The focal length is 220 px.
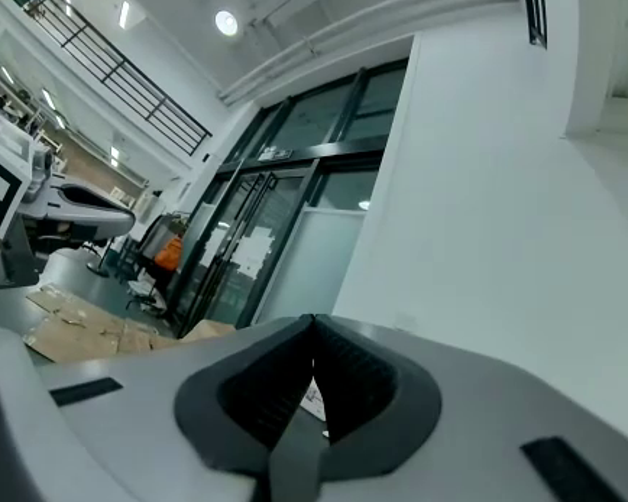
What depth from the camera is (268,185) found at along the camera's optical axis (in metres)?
2.55

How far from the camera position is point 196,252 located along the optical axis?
2945mm

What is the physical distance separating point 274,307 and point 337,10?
4.30m

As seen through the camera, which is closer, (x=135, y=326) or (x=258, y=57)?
(x=135, y=326)

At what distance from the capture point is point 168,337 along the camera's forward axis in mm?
2314

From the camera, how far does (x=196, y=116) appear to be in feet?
13.14

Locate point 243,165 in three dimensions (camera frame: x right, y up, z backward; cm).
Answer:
(-108.3, 127.7, -306.7)

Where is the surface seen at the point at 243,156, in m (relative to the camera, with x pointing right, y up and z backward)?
(-1.272, 1.651, -3.557)

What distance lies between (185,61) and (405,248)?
226.22 inches

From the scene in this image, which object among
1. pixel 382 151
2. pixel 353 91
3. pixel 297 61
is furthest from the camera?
pixel 297 61

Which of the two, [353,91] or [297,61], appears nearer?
[353,91]

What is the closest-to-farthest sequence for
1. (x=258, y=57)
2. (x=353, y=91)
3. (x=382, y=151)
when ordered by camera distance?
(x=382, y=151), (x=353, y=91), (x=258, y=57)

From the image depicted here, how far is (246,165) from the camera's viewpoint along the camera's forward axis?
9.878 feet

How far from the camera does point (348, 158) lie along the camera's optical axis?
1933mm

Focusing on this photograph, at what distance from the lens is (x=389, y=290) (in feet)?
3.38

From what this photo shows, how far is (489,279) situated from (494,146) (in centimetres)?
75.0

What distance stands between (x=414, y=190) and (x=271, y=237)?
4.730 feet

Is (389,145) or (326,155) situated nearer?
(389,145)

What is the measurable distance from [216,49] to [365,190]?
4756 millimetres

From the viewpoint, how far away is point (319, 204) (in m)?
2.08

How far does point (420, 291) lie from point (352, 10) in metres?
4.01

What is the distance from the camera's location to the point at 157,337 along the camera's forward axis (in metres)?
1.30

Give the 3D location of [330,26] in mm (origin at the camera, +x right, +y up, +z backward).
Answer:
(234, 3200, -2144)
